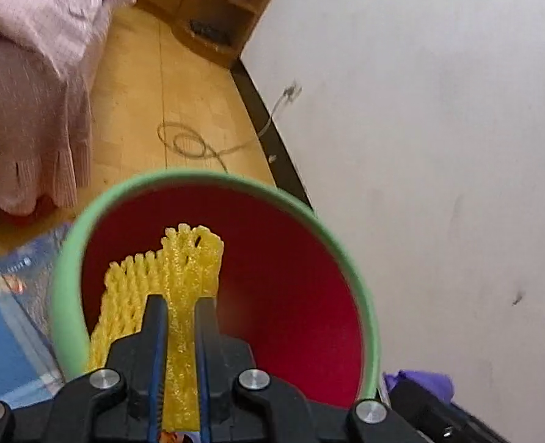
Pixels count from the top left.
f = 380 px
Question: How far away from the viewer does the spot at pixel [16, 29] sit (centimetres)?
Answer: 45.9 cm.

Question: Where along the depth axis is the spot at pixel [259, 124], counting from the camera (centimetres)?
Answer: 182.1 cm.

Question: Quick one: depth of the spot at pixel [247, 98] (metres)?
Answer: 2.015 m.

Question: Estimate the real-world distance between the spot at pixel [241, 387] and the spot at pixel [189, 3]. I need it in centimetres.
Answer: 272.0 cm.

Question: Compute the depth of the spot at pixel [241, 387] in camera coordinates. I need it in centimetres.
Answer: 7.5 cm.

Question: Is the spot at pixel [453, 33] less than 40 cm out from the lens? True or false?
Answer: False.

